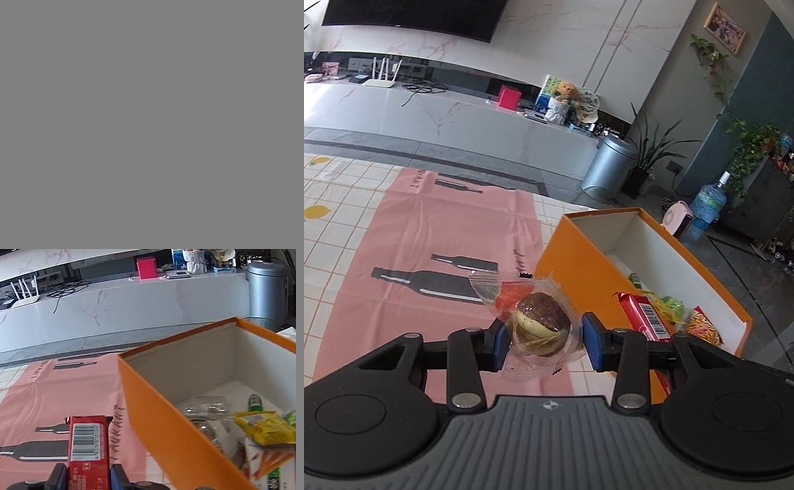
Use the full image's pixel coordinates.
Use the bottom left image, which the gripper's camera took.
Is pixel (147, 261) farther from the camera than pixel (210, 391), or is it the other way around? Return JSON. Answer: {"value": "pixel (147, 261)"}
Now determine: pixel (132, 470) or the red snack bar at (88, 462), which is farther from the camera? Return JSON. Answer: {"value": "pixel (132, 470)"}
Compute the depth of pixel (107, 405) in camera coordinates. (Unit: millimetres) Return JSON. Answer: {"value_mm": 449}
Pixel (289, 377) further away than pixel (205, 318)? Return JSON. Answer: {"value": false}
